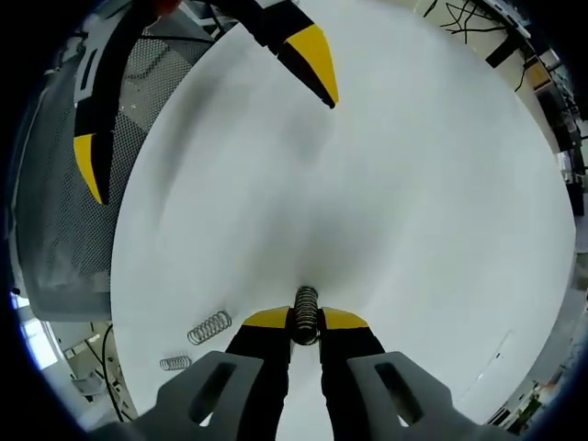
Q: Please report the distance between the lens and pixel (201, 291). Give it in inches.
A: It's roughly 5.7 inches from the lens.
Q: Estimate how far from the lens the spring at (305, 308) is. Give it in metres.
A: About 0.111 metres from the camera.
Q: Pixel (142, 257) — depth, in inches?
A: Close to 5.8 inches.
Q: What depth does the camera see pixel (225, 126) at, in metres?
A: 0.143 metres from the camera.
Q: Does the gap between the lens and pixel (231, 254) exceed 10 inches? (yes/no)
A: no
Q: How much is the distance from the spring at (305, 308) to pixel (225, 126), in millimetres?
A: About 155 millimetres apart.
